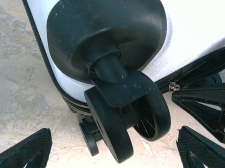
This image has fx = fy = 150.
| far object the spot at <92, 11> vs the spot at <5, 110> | the spot at <5, 110> |
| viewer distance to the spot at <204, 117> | 19.1 cm |
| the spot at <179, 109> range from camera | 33.2 cm |
